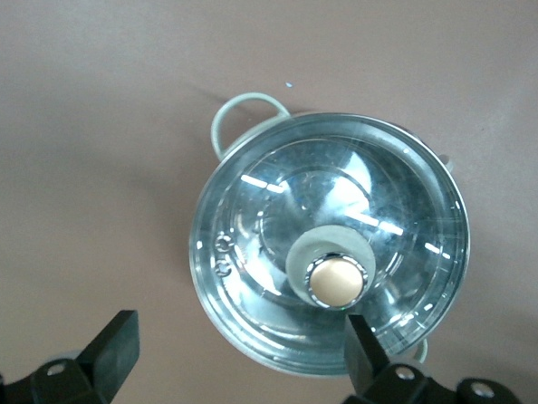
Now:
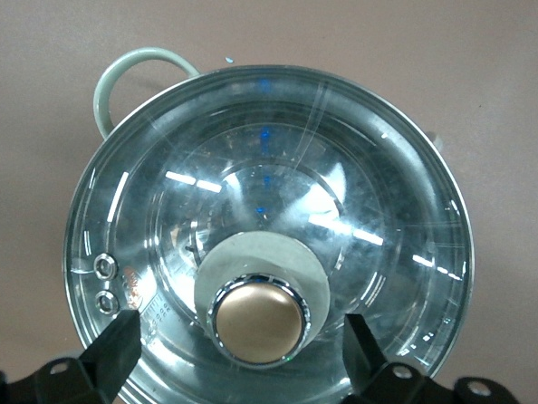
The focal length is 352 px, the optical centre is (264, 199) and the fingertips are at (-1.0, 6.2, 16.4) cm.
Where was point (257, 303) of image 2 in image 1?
[336, 271]
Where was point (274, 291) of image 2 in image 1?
[346, 263]
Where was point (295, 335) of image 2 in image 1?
[359, 290]
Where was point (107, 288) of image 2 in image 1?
[223, 258]
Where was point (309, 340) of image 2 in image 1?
[365, 292]
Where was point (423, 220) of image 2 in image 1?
[436, 220]
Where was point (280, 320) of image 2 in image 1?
[350, 281]
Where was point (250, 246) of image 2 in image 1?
[327, 234]
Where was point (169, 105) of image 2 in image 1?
[266, 136]
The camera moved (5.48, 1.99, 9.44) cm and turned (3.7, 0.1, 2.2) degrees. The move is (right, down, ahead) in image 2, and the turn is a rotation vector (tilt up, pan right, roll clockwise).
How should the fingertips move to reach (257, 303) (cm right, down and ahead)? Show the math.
Match in image 1: (336, 271)
Lens distortion: small
Without the rotation = (336, 271) rotated by (-3.7, -0.1, -2.2) degrees = (340, 292)
Shift in x = 340 - 257 = 83 px
Pixels from centre = 340 - 264 = 76 px
Depth = (focal length · move right - pixels from centre · move ahead) / shift = (352 · 5.48 - 76 · 9.44) / 83 = (1928.96 - 717.44) / 83 = 1211.52 / 83 = 14.6 cm
Right of the camera = (x - centre x) · depth / focal length = (257 - 264) · 14.6 / 352 = -0.3 cm
Down from the camera = (y - centre y) · depth / focal length = (303 - 199) · 14.6 / 352 = 4.3 cm
Offset = (right, down, depth) - fingertips = (-0.3, 4.3, 14.6) - (-1.0, 6.2, 16.4) = (0.7, -1.9, -1.8) cm
Would the fingertips close on that exact spot? no
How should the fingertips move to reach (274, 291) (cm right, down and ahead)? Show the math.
Match in image 1: (346, 263)
Lens distortion: small
Without the rotation = (346, 263) rotated by (-3.7, -0.1, -2.2) degrees = (349, 284)
Shift in x = 349 - 274 = 75 px
Pixels from centre = 349 - 264 = 85 px
Depth = (focal length · move right - pixels from centre · move ahead) / shift = (352 · 5.48 - 85 · 9.44) / 75 = (1928.96 - 802.4) / 75 = 1126.56 / 75 = 15.0 cm
Right of the camera = (x - centre x) · depth / focal length = (274 - 264) · 15.0 / 352 = 0.4 cm
Down from the camera = (y - centre y) · depth / focal length = (291 - 199) · 15.0 / 352 = 3.9 cm
Offset = (right, down, depth) - fingertips = (0.4, 3.9, 15.0) - (-1.0, 6.2, 16.4) = (1.4, -2.3, -1.4) cm
Would the fingertips close on that exact spot? no
